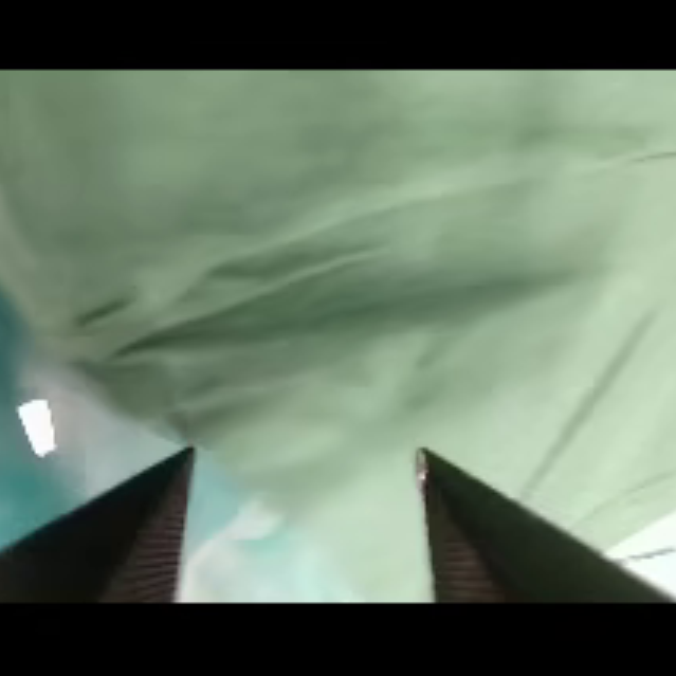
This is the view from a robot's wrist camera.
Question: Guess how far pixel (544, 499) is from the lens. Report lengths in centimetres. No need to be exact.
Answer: approx. 22 centimetres

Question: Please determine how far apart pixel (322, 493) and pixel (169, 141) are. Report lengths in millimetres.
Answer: approx. 97 millimetres

